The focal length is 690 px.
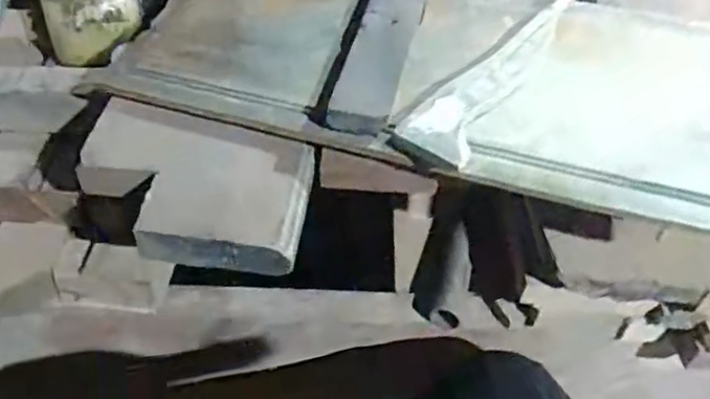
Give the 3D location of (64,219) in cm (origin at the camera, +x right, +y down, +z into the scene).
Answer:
(-29.8, 2.1, 68.2)

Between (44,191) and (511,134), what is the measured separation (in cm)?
44.3

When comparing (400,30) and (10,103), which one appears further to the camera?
(10,103)

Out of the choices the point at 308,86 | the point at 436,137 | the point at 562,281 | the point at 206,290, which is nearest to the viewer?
the point at 436,137

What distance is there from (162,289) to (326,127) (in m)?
0.265

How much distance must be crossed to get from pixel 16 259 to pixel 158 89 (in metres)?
0.245

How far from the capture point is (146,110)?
58.5 cm

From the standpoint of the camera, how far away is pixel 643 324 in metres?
0.687

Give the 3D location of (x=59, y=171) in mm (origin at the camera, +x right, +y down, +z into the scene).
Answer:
(-288, -27, 643)

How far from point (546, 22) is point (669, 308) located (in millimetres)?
279

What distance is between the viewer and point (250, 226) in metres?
0.499

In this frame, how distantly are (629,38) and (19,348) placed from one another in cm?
66.9

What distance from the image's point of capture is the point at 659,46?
0.616m

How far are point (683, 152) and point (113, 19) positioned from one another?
597 mm

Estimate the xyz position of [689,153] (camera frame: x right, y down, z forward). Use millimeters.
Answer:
(250, -36, 544)

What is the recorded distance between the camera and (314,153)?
22.11 inches

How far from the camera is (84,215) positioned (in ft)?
2.224

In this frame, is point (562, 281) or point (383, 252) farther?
point (383, 252)

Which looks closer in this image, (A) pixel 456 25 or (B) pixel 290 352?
(A) pixel 456 25

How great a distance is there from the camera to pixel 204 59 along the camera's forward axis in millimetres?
602

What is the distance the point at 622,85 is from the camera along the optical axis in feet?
1.885

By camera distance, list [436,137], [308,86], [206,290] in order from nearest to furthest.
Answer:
[436,137] < [308,86] < [206,290]

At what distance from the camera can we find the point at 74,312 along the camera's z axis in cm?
68.9
